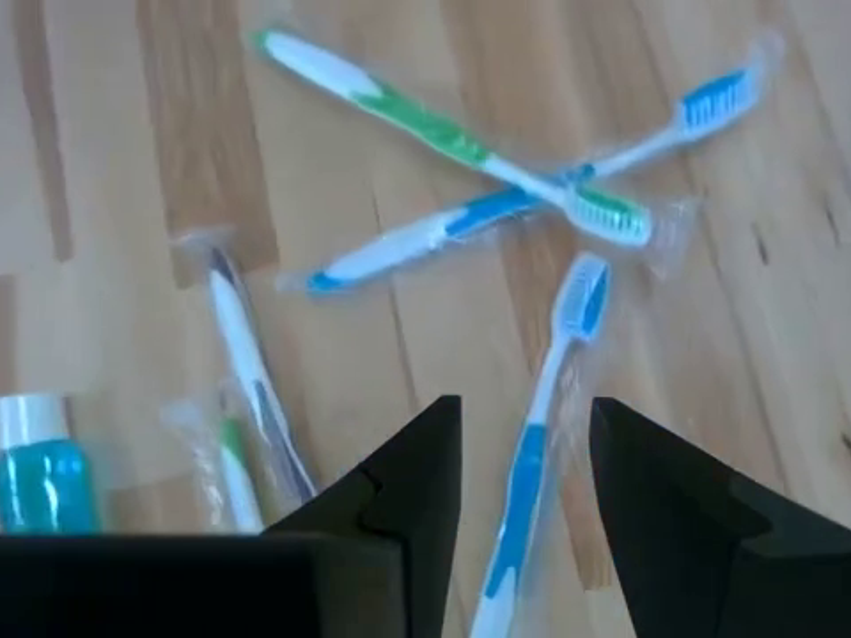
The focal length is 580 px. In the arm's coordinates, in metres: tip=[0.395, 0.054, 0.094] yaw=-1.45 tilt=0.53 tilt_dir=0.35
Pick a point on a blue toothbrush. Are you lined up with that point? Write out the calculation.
Blue toothbrush: at (529, 442)
Spot straight below the gripper: (536, 417)
Gap right in the image ≈ -0.003 m
Gap up in the image ≈ -0.009 m
Image right, in the arm's axes = (cos(yaw), sin(yaw)) = (cos(-1.45), sin(-1.45)) = (0.121, -0.993)
Image up, in the arm's axes = (-sin(yaw), cos(yaw)) = (0.993, 0.121)
Move = gap right * image right + gap up * image up = -0.003 * (0.121, -0.993) + (-0.009) * (0.993, 0.121) = (-0.009, 0.002) m
Goal = tip + move = (0.395, 0.054) + (-0.009, 0.002) = (0.386, 0.056) m
Distance to move = sqrt((-0.009)^2 + 0.002^2) = 0.009 m
Lined up (within 0.02 m)? 0.009 < 0.02, so yes
